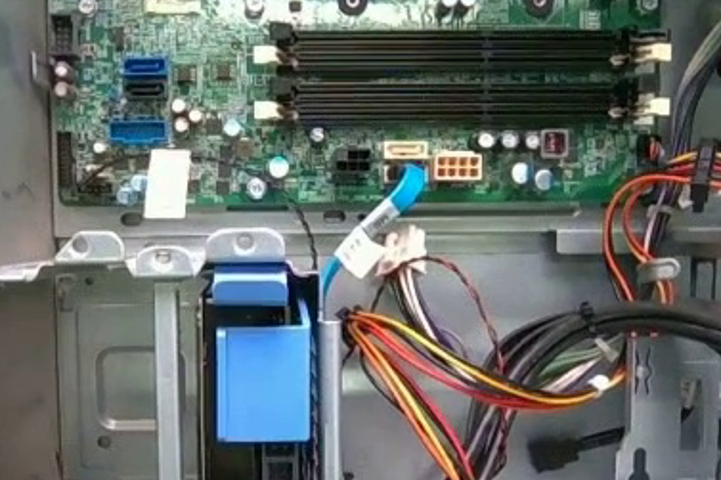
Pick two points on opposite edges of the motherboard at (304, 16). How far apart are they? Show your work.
Physical span: about 24.4 cm
Opposite edges: (50, 16), (658, 16)
Span in the image = 658 - 50 = 608 px
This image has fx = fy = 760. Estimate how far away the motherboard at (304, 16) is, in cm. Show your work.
Depth = focal length * physical span / span in the image = 760 * 24.4 / 608 = 30.5 cm
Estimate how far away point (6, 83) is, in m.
0.26
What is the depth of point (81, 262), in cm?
16.9
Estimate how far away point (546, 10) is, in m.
0.30
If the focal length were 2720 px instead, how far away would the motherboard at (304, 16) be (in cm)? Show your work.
Depth = focal length * physical span / span in the image = 2720 * 24.4 / 608 = 109.2 cm
